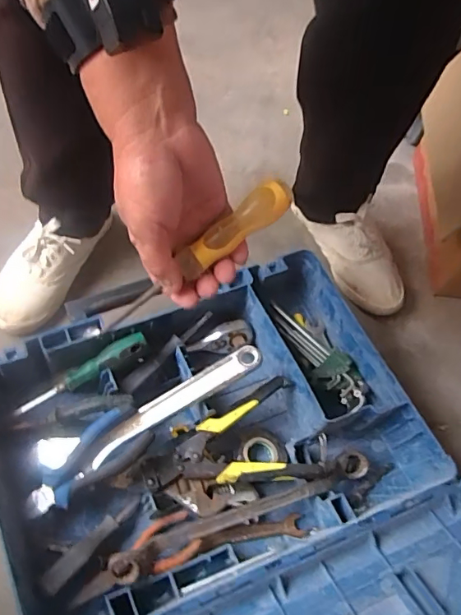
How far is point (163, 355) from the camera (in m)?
0.591
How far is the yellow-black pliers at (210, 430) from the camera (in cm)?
55.9
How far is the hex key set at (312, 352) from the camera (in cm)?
61.9
